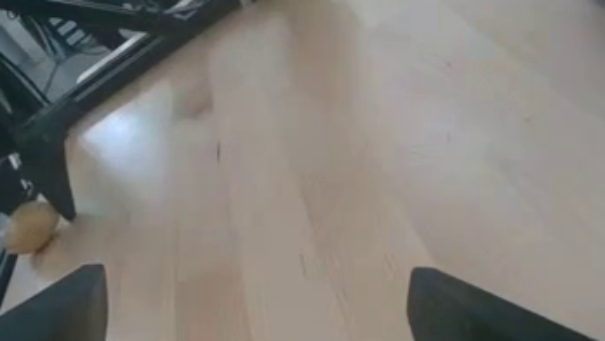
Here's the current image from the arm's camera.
[request] Please determine whether the spot at pixel (600, 338) is closer to the camera than the spot at pixel (259, 242).
[A] No
[B] Yes
[reply] B
[request] Would the spot at pixel (105, 214) be more than 260 millimeters from the camera in this shot?
[A] Yes
[B] No
[reply] A
[request] Quick one: the spot at pixel (339, 263) nearer the lens than the spot at pixel (313, 110)?
[A] Yes
[B] No
[reply] A
[request] Work out how far the spot at pixel (327, 193) is from the camera's viewpoint.
[A] 156 millimeters
[B] 1600 millimeters
[C] 736 millimeters
[D] 339 millimeters
[reply] D
[request] Could you check if the spot at pixel (357, 94) is closer to the camera than 600 millimeters?
[A] No
[B] Yes
[reply] B
[request] How far apart, point to point, are the spot at pixel (357, 94) and the spot at pixel (259, 242)?
[A] 343 millimeters
[B] 211 millimeters
[C] 130 millimeters
[reply] C
[request] If you measured straight from the spot at pixel (105, 214) to the spot at pixel (313, 110) with a ruler, what would you get?
[A] 28 millimeters
[B] 202 millimeters
[C] 54 millimeters
[D] 105 millimeters
[reply] B
